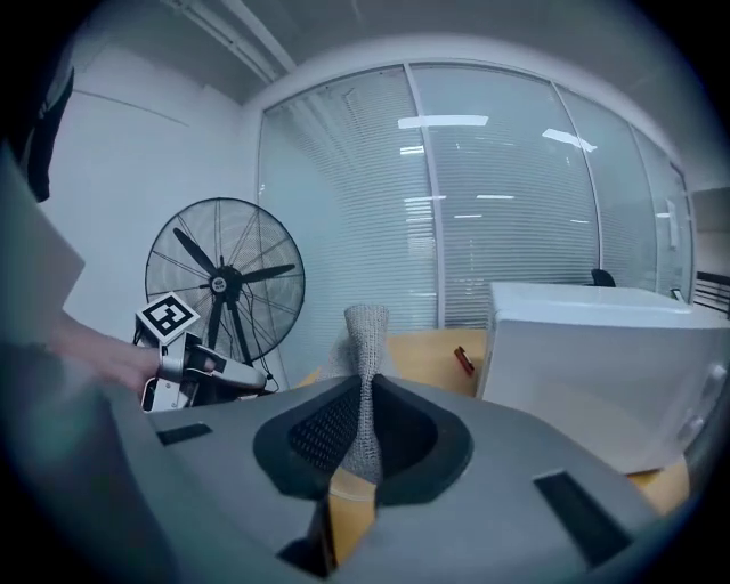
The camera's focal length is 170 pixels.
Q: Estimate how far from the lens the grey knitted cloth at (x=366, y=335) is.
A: 11.2 centimetres
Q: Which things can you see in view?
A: Grey cloth, black fan, white appliance, table, small red object, another gripper with a marker, glass partitions
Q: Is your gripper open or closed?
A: It is closed on a piece of grey cloth.
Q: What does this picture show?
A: Your gripper is holding a grey knitted cloth above a wooden-coloured table in a room with glass partitions, a large black fan, a white appliance and another gripper with a square marker on it.
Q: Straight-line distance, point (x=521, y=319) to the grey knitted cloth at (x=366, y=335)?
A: 15.9 centimetres
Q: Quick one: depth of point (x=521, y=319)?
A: 13.8 centimetres
